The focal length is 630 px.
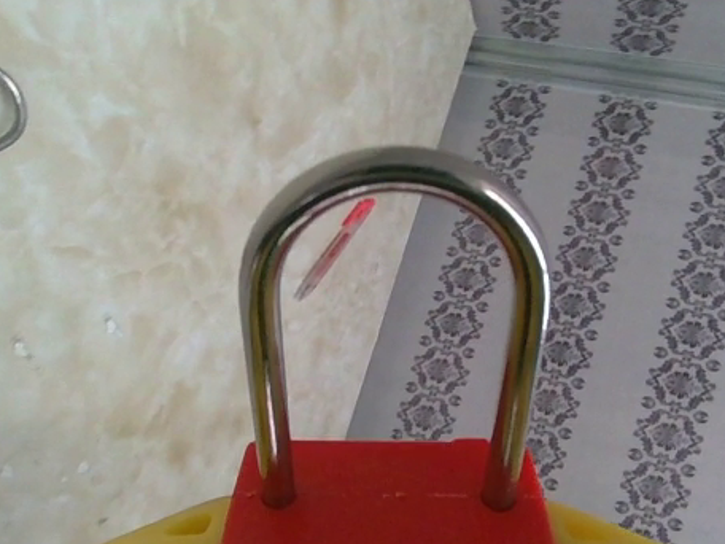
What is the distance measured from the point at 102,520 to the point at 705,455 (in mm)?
611

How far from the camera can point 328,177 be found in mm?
62

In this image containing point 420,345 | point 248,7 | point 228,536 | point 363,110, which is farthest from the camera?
point 420,345

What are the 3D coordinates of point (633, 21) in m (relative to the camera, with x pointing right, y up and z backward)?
(0.307, 0.283, -0.713)

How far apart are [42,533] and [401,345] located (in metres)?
0.526

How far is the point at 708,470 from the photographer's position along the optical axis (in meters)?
0.651

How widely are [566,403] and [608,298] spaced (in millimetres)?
134

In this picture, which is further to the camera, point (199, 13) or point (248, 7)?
point (248, 7)

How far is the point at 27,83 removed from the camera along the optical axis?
23.9 centimetres

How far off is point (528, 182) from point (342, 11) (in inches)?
16.07

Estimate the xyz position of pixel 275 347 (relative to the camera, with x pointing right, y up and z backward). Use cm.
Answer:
(-1.0, -0.9, -7.1)

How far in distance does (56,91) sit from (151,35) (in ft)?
0.196

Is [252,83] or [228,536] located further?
[252,83]

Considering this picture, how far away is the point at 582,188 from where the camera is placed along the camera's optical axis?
30.44 inches

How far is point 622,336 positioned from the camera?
2.341 ft

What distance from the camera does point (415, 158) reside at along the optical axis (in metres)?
0.062

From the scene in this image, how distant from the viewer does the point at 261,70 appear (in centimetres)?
38.2

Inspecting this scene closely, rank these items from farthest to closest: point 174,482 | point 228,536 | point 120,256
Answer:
1. point 174,482
2. point 120,256
3. point 228,536

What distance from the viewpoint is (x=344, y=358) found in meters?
0.637

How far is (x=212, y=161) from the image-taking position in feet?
1.166

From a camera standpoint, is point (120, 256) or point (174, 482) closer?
point (120, 256)

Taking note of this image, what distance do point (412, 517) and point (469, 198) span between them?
3.9 centimetres

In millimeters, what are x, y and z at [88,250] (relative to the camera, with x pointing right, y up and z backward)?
(-123, 9, -284)
